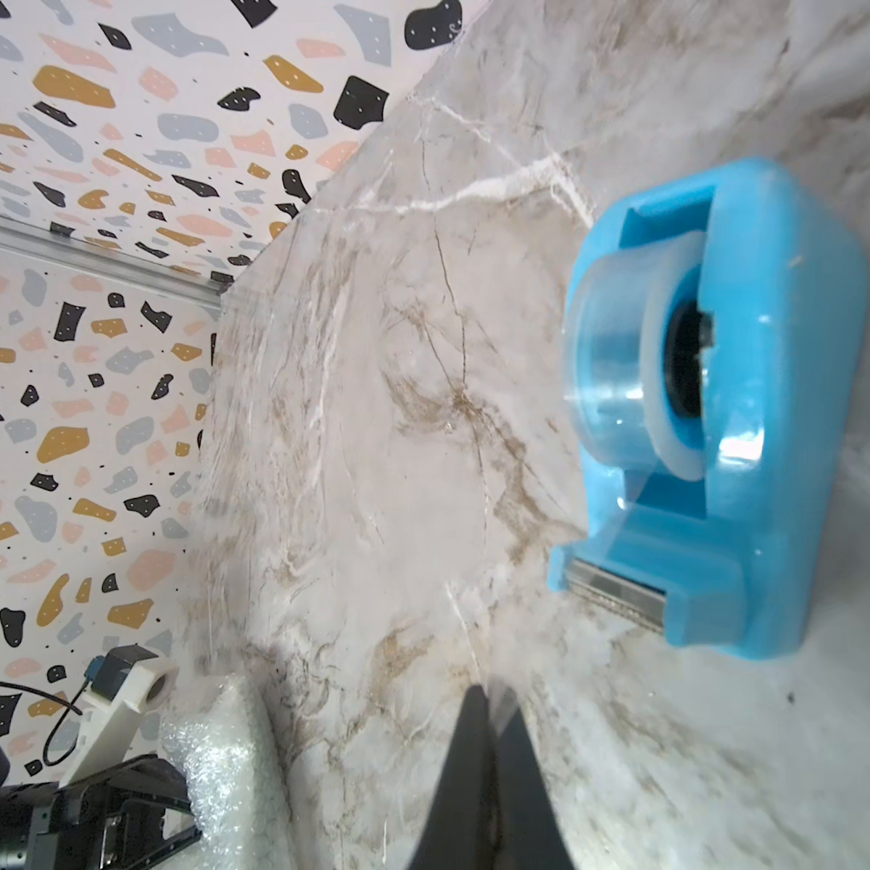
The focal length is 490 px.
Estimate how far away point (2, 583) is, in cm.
64.9
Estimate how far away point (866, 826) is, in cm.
9.9
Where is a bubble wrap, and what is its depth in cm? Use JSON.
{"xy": [217, 735], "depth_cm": 31.9}
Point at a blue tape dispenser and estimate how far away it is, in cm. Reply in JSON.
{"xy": [714, 321], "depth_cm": 9.3}
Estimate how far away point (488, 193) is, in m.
0.23
